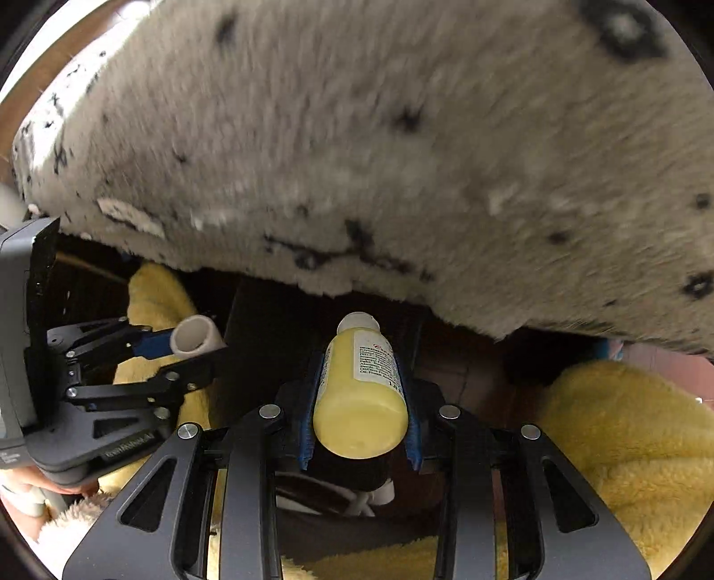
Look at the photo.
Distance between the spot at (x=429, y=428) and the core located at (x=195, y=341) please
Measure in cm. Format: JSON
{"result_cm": 17.3}
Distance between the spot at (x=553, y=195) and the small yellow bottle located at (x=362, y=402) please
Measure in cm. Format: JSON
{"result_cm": 8.3}
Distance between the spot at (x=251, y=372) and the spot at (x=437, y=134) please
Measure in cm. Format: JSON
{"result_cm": 26.7}
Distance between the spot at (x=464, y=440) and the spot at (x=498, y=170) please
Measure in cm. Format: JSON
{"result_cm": 7.4}
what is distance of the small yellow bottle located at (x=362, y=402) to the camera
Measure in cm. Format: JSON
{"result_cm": 7.6}
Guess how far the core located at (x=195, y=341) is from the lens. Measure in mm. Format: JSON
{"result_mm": 176}
